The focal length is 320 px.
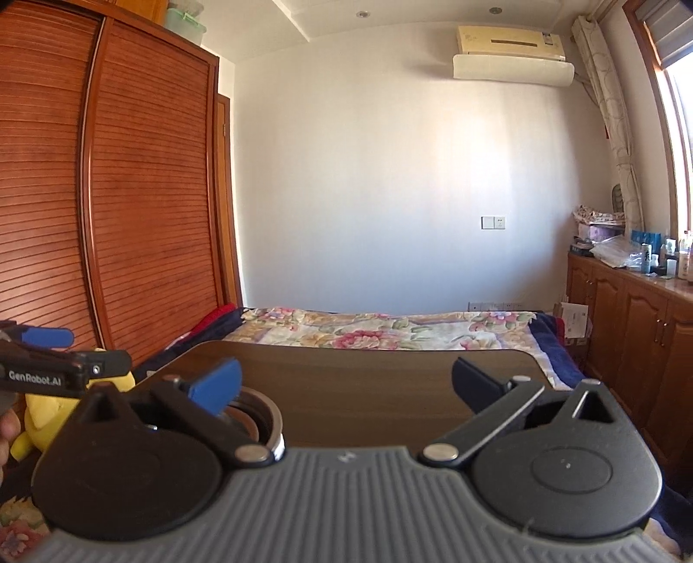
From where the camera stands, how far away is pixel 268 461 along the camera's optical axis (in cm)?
5.5

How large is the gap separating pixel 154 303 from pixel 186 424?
1226 mm

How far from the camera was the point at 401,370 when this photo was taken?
1.670 feet

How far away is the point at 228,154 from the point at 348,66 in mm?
1185

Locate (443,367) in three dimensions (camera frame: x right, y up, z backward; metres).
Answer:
(0.158, -0.136, -0.504)

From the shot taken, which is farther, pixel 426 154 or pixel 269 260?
pixel 269 260

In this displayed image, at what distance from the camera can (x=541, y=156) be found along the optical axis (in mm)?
1833

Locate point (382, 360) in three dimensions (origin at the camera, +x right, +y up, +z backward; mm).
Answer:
(60, -132, -549)

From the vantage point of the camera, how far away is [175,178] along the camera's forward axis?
114.6 centimetres

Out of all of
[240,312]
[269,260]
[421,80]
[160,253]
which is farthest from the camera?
[269,260]

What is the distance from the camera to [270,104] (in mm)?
2228

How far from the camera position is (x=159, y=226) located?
3.571 feet

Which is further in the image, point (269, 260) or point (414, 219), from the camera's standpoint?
point (269, 260)

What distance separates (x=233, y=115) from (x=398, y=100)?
1369 millimetres

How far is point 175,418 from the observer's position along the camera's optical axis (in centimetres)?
6.8

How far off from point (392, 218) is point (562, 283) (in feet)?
4.448

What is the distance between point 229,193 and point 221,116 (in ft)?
2.126

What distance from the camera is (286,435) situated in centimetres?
36.0

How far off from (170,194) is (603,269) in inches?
87.65

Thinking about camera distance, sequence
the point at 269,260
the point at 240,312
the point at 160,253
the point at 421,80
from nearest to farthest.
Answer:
the point at 160,253 → the point at 240,312 → the point at 421,80 → the point at 269,260

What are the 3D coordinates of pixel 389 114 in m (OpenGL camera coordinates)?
(0.289, 1.208, -2.044)

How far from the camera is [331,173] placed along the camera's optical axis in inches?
87.80
